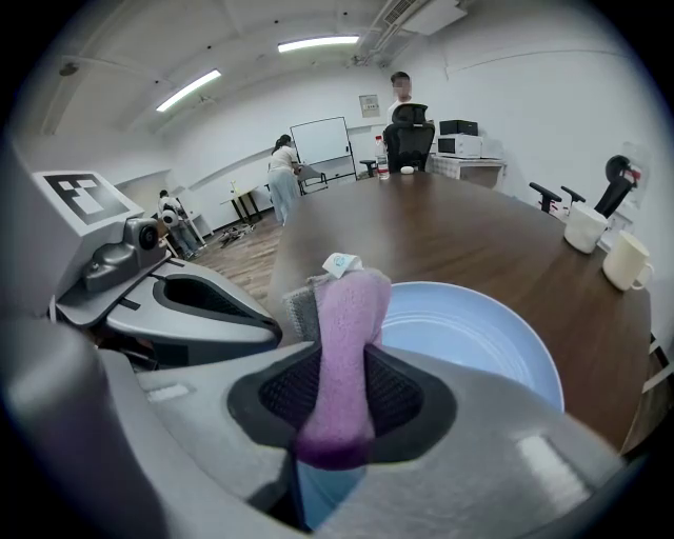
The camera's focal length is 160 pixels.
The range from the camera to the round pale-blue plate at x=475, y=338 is 5.2 inches.
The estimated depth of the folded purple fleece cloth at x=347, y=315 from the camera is 4.0 inches.
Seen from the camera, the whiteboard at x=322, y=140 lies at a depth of 123.0 inches.
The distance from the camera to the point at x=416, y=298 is 7.1 inches.
